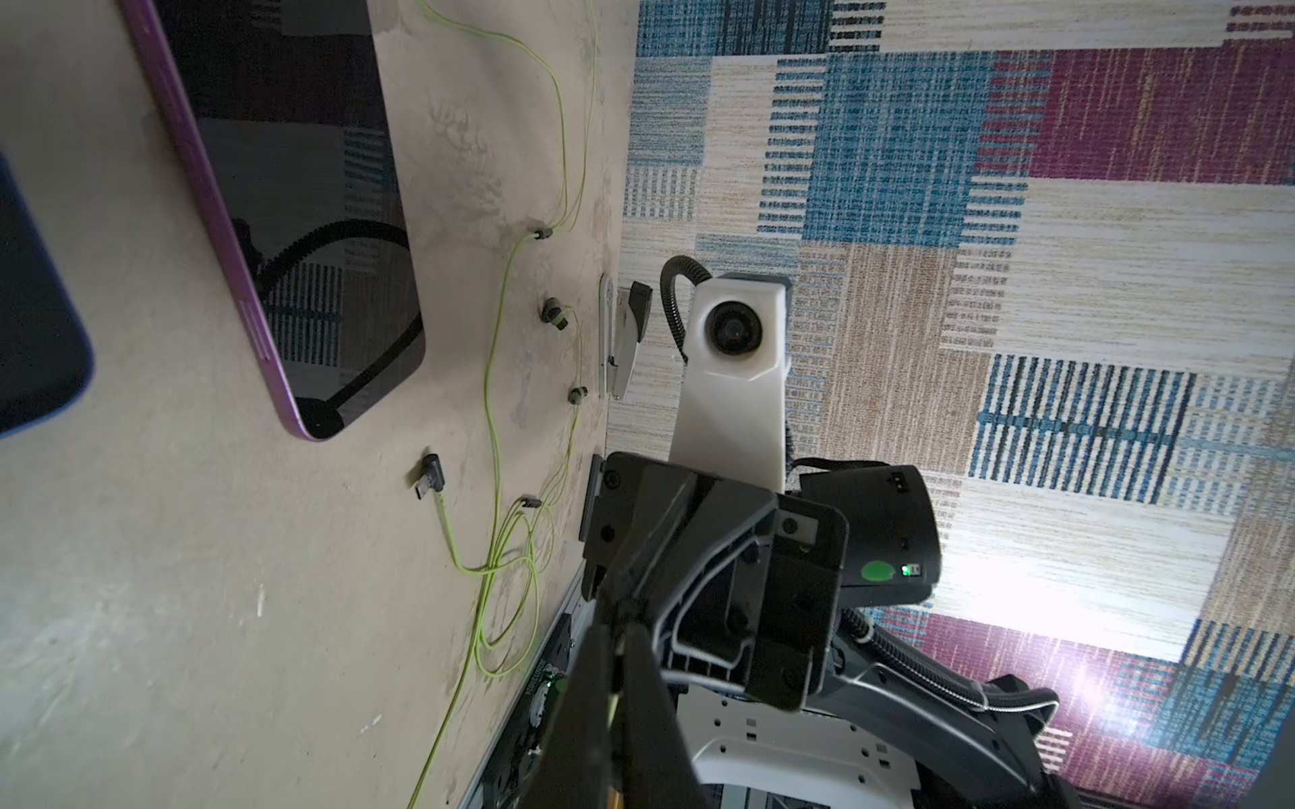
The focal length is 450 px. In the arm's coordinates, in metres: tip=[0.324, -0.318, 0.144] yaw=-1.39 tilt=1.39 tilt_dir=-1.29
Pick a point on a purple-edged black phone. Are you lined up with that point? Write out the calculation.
Purple-edged black phone: at (308, 210)
Where the gripper would land, going straight down: (159, 568)
Error right in the image ≈ 0.057 m
Error up in the image ≈ 0.080 m
Image right, in the arm's axes = (cos(yaw), sin(yaw)) = (cos(-1.39), sin(-1.39)) = (0.180, -0.984)
Image up, in the arm's axes = (-sin(yaw), cos(yaw)) = (0.984, 0.180)
Move = error right × image right + error up × image up = 0.057 × (0.180, -0.984) + 0.080 × (0.984, 0.180) = (0.089, -0.042) m
Target = tip + move = (0.324, -0.318) + (0.089, -0.042) = (0.413, -0.360) m
Distance to move = √(0.089² + (-0.042)²) = 0.098 m
Lined up (within 0.02 m)? 0.098 ≥ 0.02, so no
